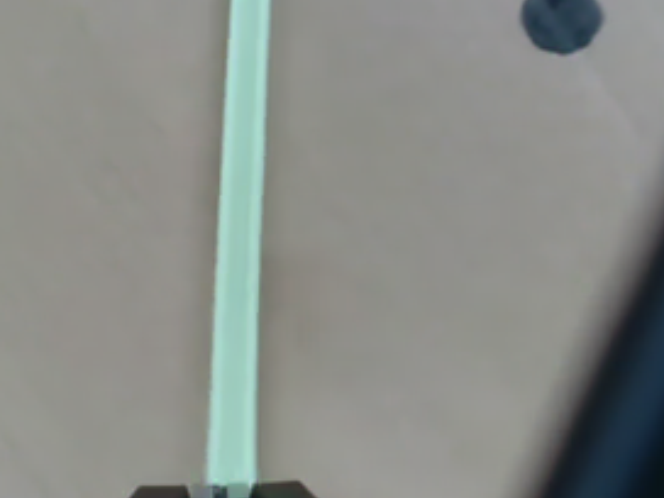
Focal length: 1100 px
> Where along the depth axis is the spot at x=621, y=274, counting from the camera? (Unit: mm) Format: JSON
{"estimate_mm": 331}
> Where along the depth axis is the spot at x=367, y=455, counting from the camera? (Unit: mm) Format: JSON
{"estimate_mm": 328}
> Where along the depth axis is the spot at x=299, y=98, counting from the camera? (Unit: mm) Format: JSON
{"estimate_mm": 319}
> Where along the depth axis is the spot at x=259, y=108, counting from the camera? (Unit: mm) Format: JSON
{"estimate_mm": 317}
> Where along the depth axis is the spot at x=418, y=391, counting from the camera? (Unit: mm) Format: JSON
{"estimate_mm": 328}
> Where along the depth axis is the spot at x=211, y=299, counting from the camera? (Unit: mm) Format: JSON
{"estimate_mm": 320}
